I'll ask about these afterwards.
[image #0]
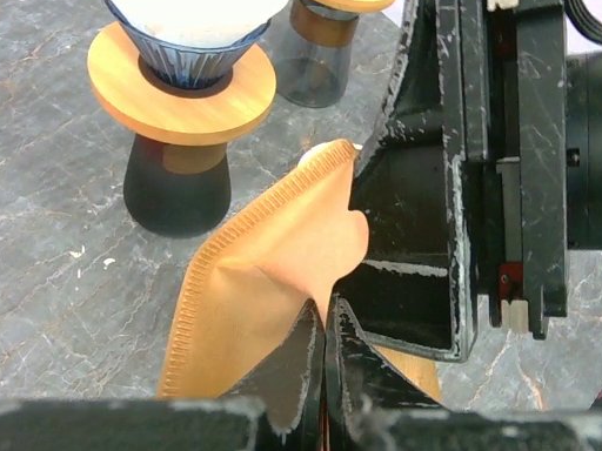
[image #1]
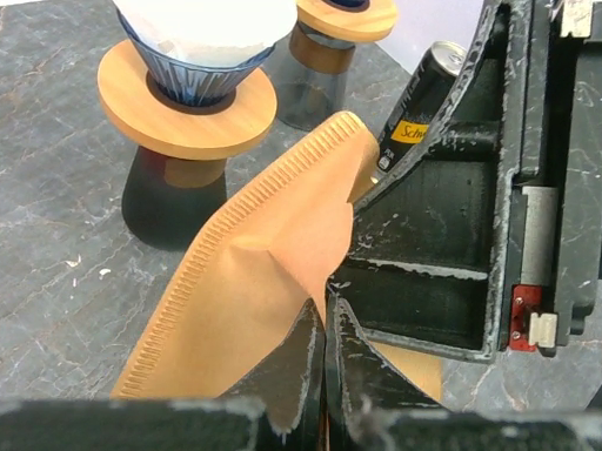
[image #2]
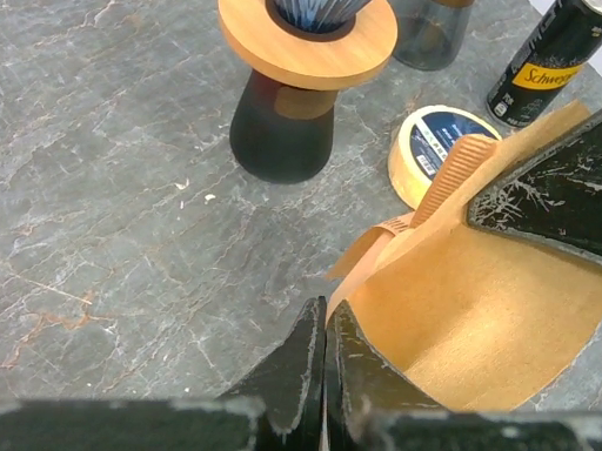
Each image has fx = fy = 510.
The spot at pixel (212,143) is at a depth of 18 inches.
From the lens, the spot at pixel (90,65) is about 19 inches away.
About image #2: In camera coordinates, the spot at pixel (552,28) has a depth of 17 inches.
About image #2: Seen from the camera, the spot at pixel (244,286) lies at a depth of 15 inches.
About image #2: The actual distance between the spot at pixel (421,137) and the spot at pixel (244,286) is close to 8 inches.
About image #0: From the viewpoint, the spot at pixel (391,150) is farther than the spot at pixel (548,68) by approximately 1 inch.
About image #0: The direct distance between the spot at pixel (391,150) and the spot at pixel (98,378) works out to 12 inches.
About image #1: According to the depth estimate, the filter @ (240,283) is 6 inches from the camera.
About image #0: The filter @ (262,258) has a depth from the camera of 6 inches.
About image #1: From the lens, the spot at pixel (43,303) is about 15 inches away.
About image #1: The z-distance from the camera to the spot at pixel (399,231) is 6 inches.
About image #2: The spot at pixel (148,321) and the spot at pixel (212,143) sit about 7 inches from each other.
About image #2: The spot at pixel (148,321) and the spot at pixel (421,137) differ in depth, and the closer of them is the spot at pixel (148,321).
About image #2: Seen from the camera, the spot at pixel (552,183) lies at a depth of 6 inches.
